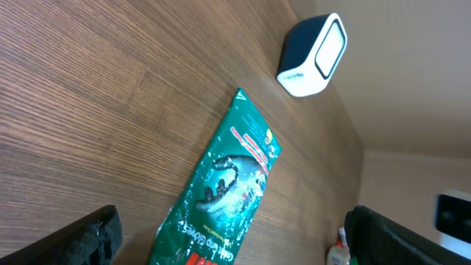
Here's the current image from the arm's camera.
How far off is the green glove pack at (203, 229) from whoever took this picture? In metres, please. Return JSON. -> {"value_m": 0.269}
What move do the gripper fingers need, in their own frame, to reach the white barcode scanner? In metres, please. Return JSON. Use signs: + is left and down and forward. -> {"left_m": -0.122, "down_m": -0.033, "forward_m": 0.320}
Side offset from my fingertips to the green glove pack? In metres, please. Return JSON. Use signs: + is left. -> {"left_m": 0.036}
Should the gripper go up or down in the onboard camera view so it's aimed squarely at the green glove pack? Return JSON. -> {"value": "down"}
